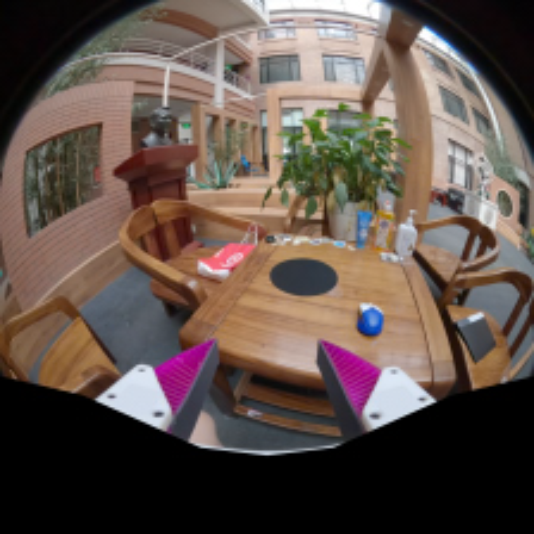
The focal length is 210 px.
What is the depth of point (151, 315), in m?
1.29
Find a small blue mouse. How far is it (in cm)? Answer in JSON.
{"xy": [370, 318], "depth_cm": 42.6}
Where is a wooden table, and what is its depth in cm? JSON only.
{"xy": [287, 330], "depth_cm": 46.3}
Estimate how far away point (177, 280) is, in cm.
66.3
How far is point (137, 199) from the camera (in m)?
1.44
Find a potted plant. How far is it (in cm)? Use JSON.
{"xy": [337, 168], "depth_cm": 106.6}
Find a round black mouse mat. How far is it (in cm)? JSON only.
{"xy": [303, 277], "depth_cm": 64.8}
